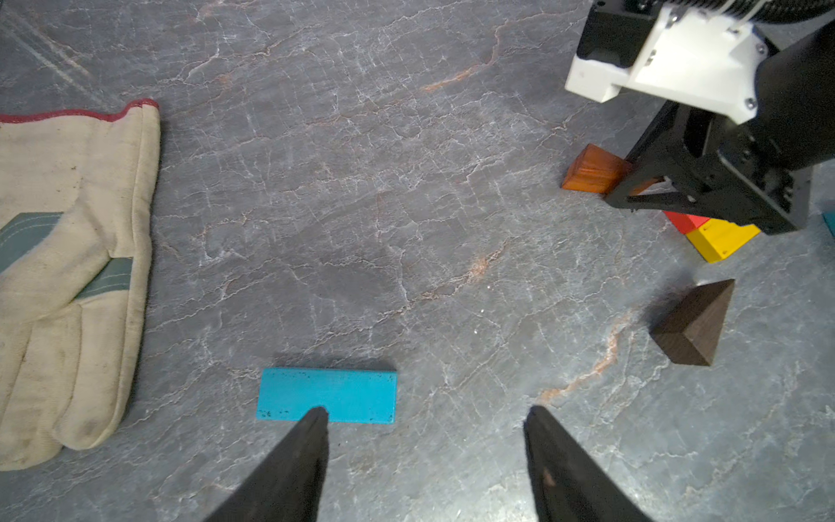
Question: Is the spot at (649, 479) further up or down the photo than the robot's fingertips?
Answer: Down

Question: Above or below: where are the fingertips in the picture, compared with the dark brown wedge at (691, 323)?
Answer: Below

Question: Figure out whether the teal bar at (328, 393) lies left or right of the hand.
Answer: Left

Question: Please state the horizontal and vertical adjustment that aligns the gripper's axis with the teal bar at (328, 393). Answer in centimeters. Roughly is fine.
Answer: 6 centimeters left, then 8 centimeters down

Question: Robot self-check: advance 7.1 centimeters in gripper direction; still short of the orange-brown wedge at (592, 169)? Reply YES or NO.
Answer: YES

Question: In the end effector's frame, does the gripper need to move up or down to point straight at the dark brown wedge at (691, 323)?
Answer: Down

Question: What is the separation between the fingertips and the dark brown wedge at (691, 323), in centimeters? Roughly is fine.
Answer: Approx. 21 centimeters

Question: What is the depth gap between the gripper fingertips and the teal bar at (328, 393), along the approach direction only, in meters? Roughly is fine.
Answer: Approx. 0.07 meters

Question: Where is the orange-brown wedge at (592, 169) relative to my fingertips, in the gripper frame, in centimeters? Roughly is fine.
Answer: 13 centimeters right, then 4 centimeters up, then 17 centimeters forward

